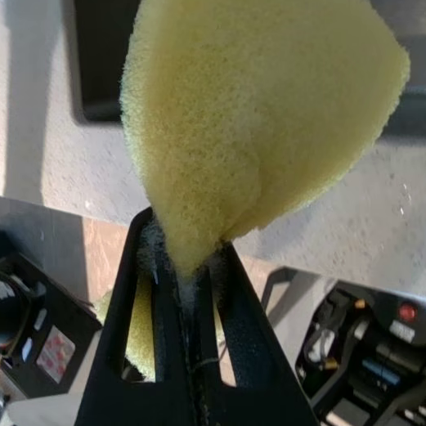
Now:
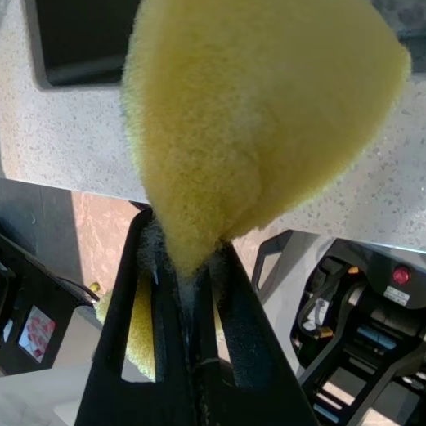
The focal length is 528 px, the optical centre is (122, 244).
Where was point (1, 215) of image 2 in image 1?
[10, 229]
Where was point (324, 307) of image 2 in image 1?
[330, 338]
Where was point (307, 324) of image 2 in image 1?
[312, 354]
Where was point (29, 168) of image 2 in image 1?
[60, 196]
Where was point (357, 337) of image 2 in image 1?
[362, 370]
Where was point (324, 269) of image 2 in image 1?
[331, 301]
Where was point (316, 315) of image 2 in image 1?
[321, 345]
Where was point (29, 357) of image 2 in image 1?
[47, 377]
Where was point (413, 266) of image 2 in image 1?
[419, 304]
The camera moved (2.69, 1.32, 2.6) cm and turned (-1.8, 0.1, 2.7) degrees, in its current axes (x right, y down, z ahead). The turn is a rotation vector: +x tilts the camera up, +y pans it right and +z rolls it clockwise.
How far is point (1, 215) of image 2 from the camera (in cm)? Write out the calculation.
Same point in image 1: (10, 229)
Lens distortion: small
Without the rotation = (10, 229) rotated by (1.8, -0.1, -2.7) degrees = (8, 218)
Shift in x = 8 - 1 = 7 px, too small to triangulate
Estimated depth: about 239.3 cm
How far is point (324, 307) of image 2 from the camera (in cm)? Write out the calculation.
Same point in image 1: (330, 338)
Lens distortion: small
Without the rotation = (330, 338) rotated by (1.8, -0.1, -2.7) degrees = (332, 311)
Shift in x = 332 - 324 = 8 px, too small to triangulate
Estimated depth: about 110.0 cm
